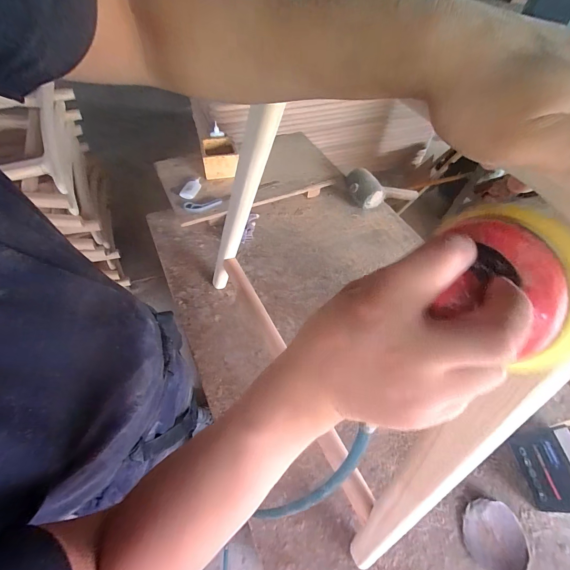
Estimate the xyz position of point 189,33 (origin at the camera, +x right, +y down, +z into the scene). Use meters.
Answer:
(-0.067, -0.175, 0.207)

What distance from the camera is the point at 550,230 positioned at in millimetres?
184

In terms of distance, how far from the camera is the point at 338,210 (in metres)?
1.035

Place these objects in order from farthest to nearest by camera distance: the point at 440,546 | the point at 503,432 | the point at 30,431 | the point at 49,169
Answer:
1. the point at 49,169
2. the point at 440,546
3. the point at 503,432
4. the point at 30,431

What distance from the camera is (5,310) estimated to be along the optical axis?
0.208m

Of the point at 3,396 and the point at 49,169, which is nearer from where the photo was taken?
the point at 3,396

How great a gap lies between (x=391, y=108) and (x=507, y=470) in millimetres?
1778

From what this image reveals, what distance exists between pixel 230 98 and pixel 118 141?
2183 millimetres

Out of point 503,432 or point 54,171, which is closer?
point 503,432

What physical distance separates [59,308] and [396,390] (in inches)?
11.05

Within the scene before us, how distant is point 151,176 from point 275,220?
59.37 inches

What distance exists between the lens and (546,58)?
0.149 metres

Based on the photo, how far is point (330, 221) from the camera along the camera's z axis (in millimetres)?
1001

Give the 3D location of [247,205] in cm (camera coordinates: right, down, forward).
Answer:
(-7.4, -15.5, 57.9)

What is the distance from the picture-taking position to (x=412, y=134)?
6.205 feet

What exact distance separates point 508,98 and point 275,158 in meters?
0.991

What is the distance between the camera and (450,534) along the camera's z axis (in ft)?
1.776

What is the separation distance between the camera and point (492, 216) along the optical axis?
205 mm

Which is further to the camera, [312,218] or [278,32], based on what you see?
[312,218]

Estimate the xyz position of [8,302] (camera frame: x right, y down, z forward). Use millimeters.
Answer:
(-201, 13, 211)

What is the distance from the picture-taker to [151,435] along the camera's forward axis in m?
0.425

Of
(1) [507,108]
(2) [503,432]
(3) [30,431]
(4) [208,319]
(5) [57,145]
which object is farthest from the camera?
(5) [57,145]

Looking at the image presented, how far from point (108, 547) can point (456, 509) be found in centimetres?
61.9
